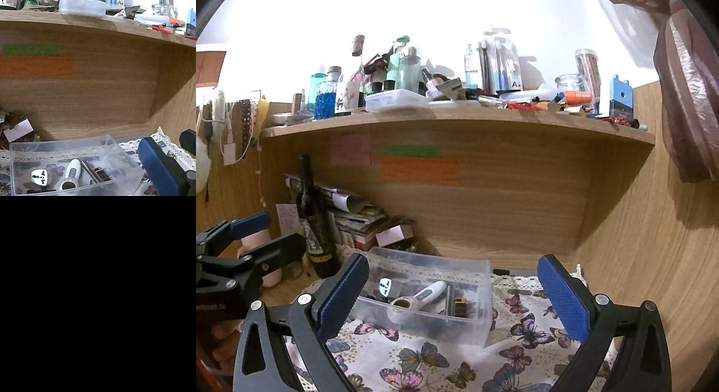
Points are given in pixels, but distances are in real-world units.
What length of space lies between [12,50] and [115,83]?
1.048ft

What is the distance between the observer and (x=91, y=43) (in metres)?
0.464

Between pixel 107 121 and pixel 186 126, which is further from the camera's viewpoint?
pixel 107 121

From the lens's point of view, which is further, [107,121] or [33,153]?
[107,121]

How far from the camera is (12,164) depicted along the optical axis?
283 millimetres

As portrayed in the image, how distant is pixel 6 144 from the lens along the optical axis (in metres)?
0.375

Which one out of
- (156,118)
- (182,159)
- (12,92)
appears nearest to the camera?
(12,92)

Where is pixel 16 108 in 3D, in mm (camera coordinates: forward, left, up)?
(437, 224, -32)

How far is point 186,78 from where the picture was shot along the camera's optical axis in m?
0.473

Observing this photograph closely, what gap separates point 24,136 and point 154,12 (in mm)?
486

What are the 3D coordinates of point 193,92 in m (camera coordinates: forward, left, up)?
(0.453, -0.285, 0.011)

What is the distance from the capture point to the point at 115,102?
560mm

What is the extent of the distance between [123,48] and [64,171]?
388 millimetres

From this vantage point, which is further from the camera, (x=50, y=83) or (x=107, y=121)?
(x=107, y=121)

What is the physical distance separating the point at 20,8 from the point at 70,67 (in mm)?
243

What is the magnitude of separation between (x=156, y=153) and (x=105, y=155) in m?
0.389

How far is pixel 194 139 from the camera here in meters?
0.130

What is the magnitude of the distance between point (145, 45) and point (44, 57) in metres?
0.329

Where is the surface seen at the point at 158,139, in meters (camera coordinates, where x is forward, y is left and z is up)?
(0.560, -0.215, -0.143)

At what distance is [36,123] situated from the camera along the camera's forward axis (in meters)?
0.474

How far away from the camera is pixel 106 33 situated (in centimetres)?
28.3

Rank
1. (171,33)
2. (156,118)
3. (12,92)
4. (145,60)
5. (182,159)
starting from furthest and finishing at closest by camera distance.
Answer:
(156,118) → (145,60) → (182,159) → (12,92) → (171,33)

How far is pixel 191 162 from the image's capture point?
1.427 feet
